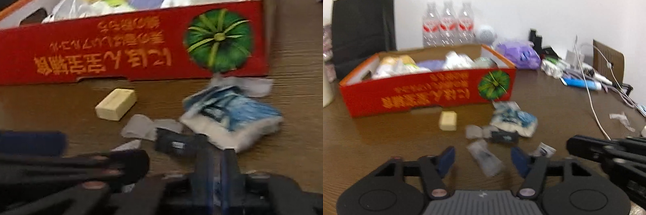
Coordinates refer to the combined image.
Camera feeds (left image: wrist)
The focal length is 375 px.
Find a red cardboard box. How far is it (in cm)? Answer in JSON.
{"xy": [124, 50], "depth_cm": 33.0}
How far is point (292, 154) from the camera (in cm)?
23.2
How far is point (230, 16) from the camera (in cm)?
29.6
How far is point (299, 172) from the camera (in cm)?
21.6
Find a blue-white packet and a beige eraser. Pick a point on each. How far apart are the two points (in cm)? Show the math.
Blue-white packet: at (232, 115), depth ≈ 25.1 cm
Beige eraser: at (115, 103), depth ≈ 29.8 cm
Gap in the image plane ≈ 9.3 cm
Depth gap = 29.8 - 25.1 = 4.7 cm
Straight-line distance = √(gap in the image plane² + depth gap²) = √(9.3² + 4.7²) = 10.4 cm
